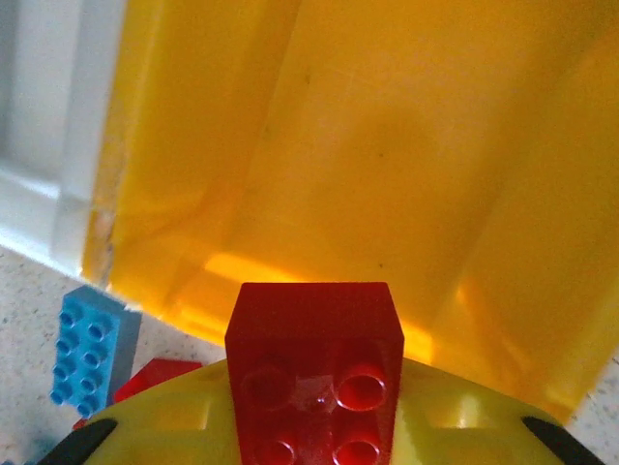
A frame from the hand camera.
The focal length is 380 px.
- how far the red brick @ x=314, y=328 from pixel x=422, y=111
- 0.101m
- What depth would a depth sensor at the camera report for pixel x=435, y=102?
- 0.139m
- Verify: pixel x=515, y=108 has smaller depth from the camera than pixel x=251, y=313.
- no
